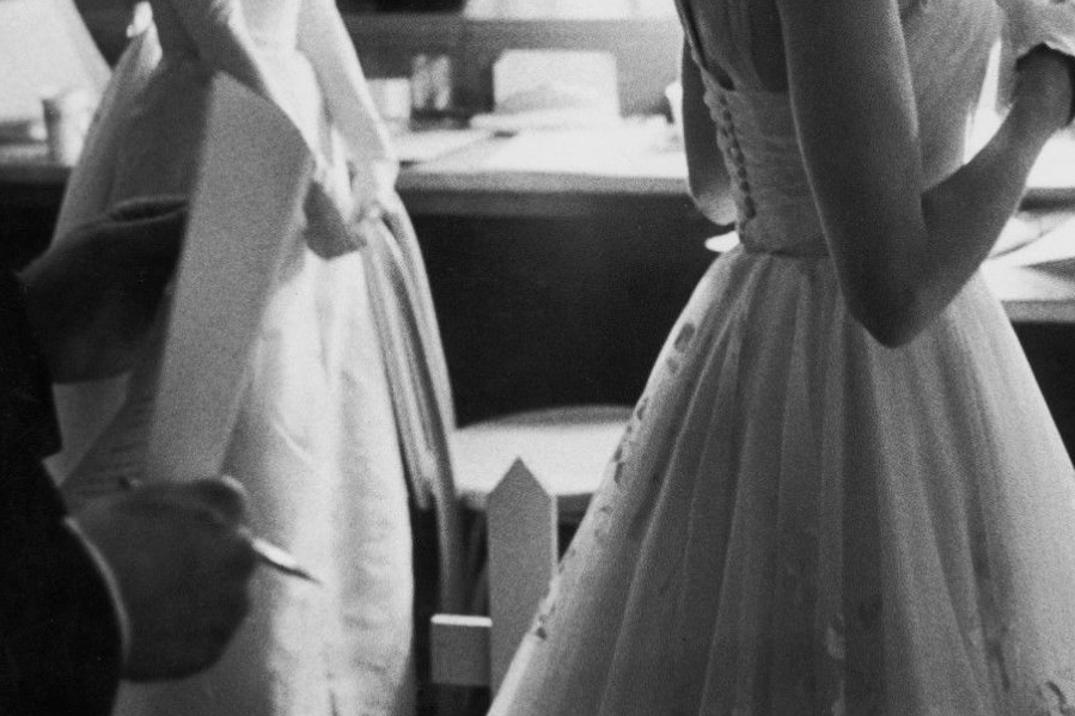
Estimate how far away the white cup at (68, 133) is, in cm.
205.9
